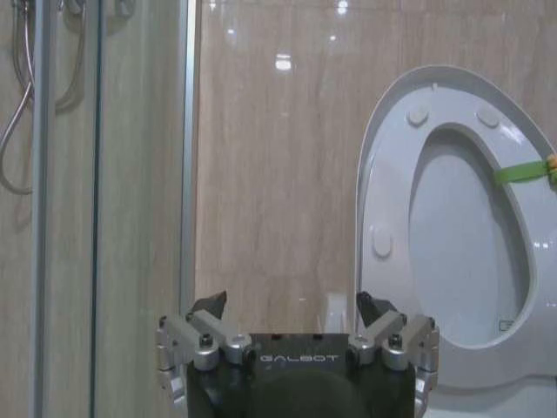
Which is farther away in this picture, point (544, 180) or point (2, 384)?
Point (2, 384) is deeper.
Guess how far point (494, 376) is from the lens.
464mm, roughly.
What's the range from the camera to point (188, 177)?
Close to 808mm.
distance point (494, 376) and point (544, 180)
Just about 272mm.
What depth would a depth sensor at the camera report for point (553, 350)?
Depth: 453mm.
